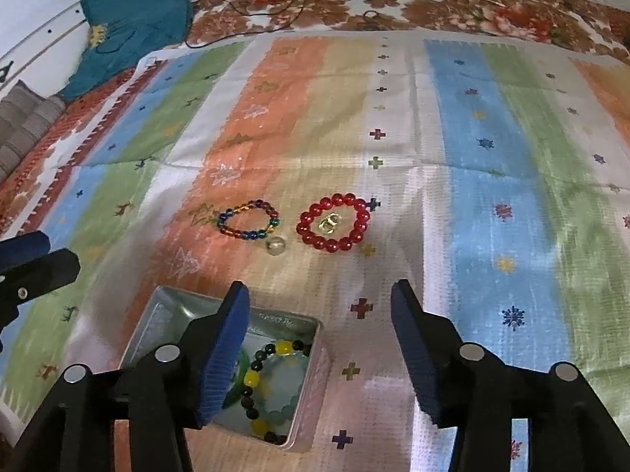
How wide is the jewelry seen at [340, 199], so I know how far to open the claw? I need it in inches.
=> Around 2.6 in.
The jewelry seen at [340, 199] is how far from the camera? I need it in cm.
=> Around 35.4 cm.
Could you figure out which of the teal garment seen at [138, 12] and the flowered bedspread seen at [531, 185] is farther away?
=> The teal garment.
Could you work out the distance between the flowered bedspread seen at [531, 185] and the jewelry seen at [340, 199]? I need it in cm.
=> Around 22.6 cm.
